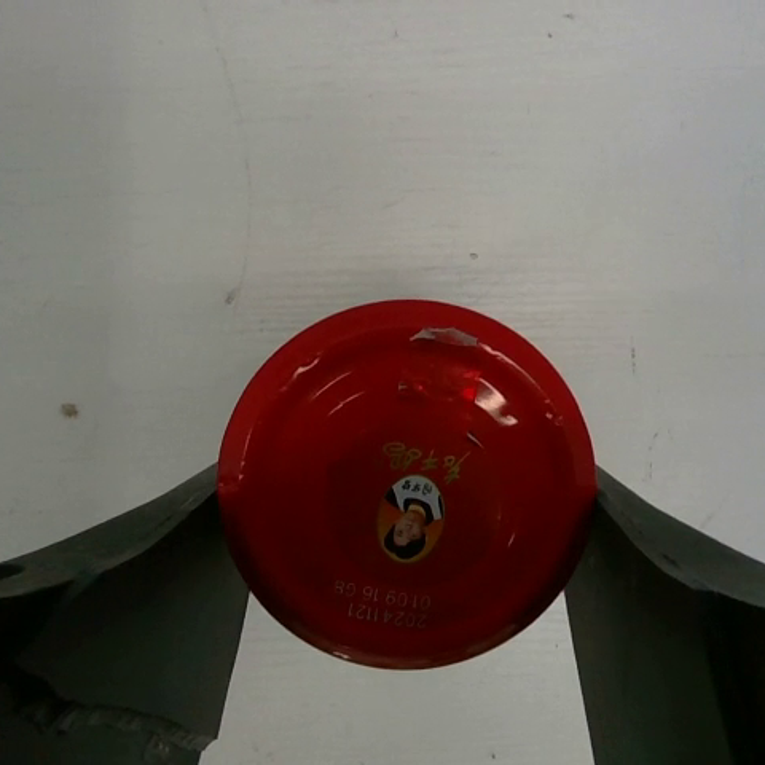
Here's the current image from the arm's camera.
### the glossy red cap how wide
approximately 6.3 centimetres

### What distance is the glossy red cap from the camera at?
approximately 10.6 centimetres

